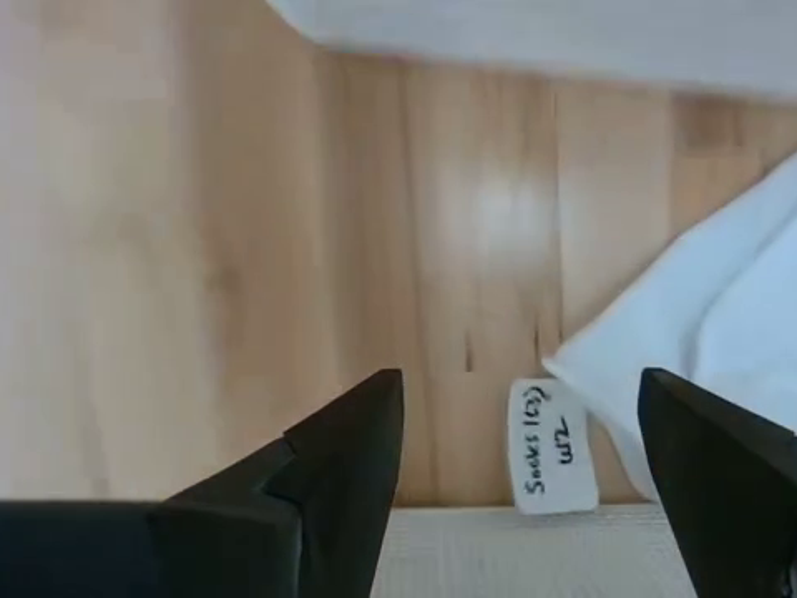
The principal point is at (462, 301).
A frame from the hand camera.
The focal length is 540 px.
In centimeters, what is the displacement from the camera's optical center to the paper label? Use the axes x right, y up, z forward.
(3.2, -5.4, 19.9)

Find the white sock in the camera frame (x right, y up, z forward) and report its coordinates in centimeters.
(13.0, -0.6, 21.3)

